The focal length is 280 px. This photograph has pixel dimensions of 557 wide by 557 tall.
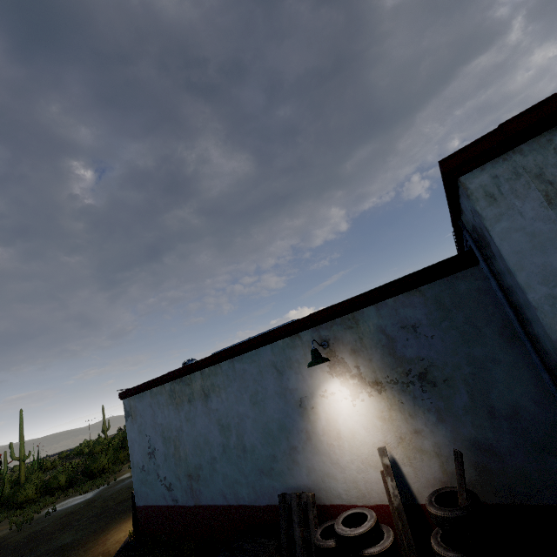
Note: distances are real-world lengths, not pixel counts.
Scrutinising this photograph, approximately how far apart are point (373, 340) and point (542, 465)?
259 centimetres

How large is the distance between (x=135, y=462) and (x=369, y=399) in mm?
8200

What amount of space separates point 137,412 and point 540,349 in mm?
10239

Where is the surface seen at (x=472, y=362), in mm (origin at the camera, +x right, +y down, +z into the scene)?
(2909, 1262, 4184)

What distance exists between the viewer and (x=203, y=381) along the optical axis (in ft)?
24.3

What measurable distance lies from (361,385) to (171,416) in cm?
586

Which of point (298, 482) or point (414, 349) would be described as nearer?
point (414, 349)

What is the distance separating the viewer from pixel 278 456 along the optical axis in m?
5.93

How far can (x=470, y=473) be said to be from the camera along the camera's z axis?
4094mm

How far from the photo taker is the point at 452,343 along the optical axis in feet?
14.3

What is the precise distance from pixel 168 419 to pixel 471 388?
7664 millimetres

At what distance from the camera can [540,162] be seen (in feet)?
8.91

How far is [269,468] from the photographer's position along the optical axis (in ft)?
19.8

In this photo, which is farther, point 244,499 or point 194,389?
point 194,389

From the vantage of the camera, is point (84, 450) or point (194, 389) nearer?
point (194, 389)

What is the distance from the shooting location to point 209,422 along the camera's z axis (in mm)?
7172

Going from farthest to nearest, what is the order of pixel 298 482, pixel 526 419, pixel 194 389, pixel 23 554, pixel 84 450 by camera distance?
pixel 84 450 → pixel 23 554 → pixel 194 389 → pixel 298 482 → pixel 526 419

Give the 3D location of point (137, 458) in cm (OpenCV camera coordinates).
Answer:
(-449, 570, 884)

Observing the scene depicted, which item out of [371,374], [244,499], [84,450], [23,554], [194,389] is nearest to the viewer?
[371,374]

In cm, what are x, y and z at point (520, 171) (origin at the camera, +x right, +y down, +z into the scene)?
(243, -108, 280)

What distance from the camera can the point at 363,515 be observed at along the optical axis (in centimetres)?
457

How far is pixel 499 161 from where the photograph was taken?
9.50 feet

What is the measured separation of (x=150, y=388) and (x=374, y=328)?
7.22m
